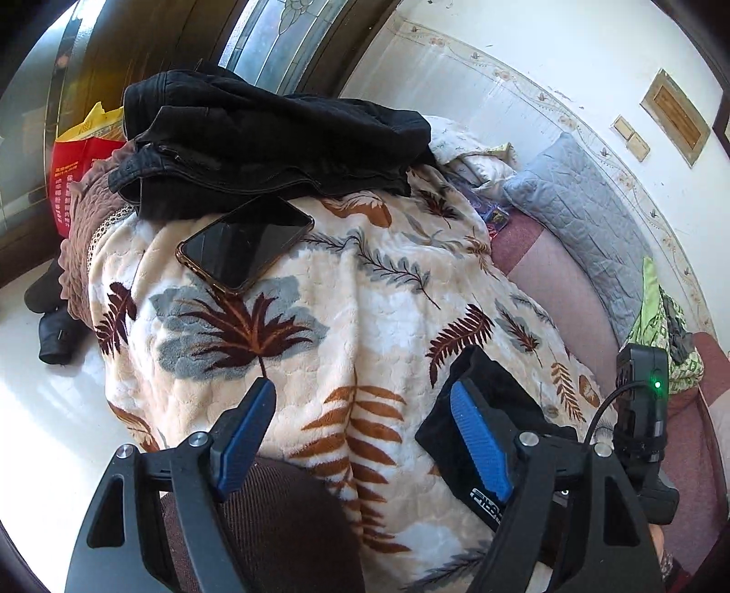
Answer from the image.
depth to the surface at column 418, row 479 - 19.5 cm
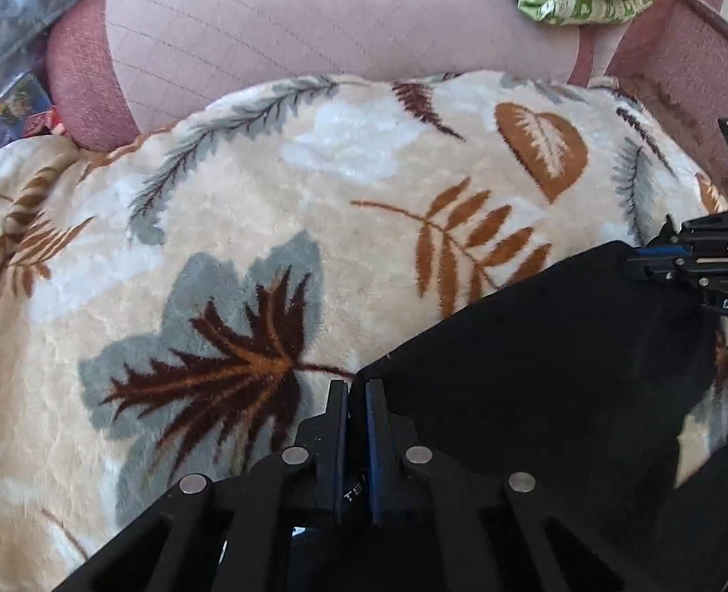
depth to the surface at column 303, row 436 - 9.1 cm
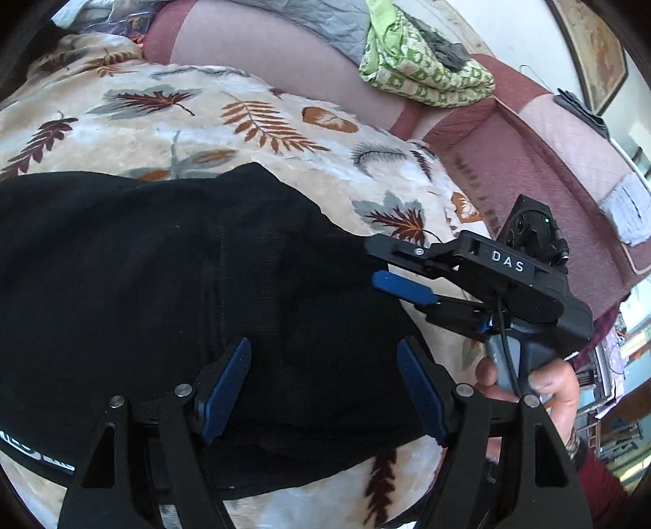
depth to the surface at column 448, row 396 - 6.9 cm
